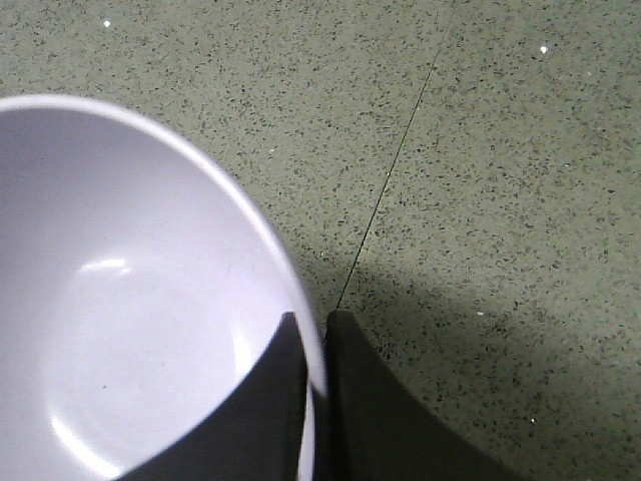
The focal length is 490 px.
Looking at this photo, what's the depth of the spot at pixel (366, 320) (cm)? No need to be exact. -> 28 centimetres
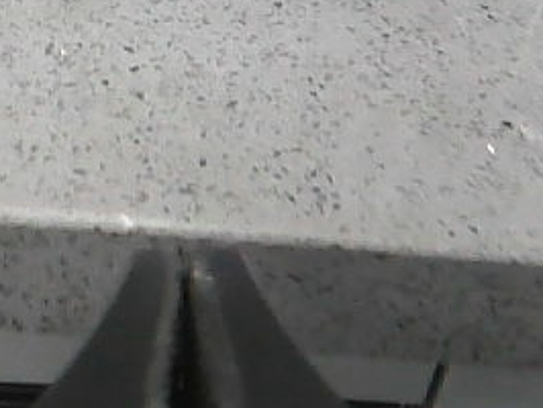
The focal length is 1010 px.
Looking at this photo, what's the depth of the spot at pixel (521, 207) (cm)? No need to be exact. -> 25 centimetres
